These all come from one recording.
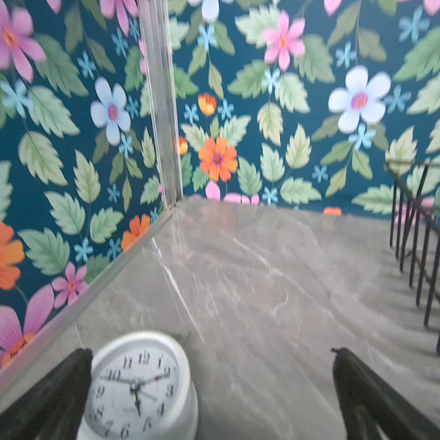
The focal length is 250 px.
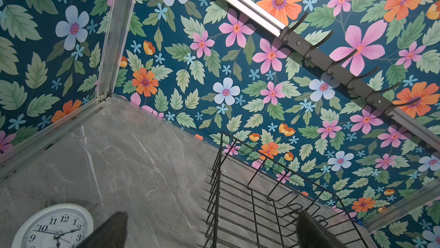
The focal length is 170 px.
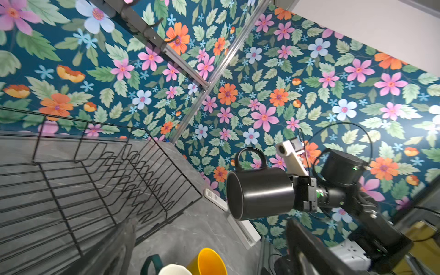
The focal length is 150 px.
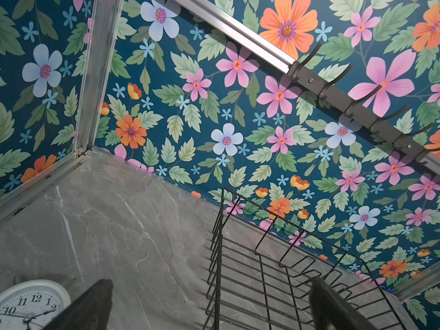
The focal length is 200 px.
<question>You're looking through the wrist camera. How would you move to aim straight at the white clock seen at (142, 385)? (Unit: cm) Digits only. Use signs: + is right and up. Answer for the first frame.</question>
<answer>-4.8, -8.5</answer>
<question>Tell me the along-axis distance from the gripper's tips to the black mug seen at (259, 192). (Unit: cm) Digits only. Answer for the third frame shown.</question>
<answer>12.3</answer>
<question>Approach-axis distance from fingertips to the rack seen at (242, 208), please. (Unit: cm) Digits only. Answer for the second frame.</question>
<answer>26.7</answer>
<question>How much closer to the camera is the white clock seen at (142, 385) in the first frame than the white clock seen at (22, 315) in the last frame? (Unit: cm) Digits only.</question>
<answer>5.2</answer>
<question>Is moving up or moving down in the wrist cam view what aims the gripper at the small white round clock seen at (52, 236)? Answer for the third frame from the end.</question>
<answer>down</answer>
